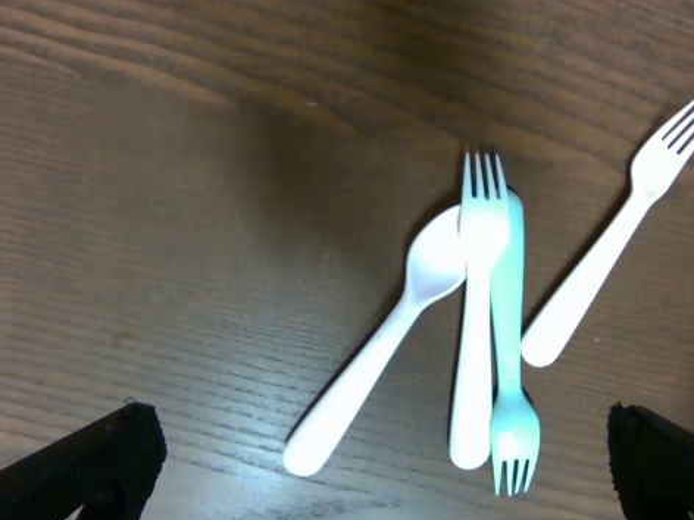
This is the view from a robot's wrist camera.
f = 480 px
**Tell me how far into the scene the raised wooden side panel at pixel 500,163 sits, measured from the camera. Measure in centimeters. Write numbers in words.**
not found

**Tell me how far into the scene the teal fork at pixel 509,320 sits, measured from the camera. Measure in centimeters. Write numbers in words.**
twenty-four centimetres

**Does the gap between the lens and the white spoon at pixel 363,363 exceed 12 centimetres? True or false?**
true

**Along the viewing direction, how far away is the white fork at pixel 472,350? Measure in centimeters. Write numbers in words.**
twenty-four centimetres

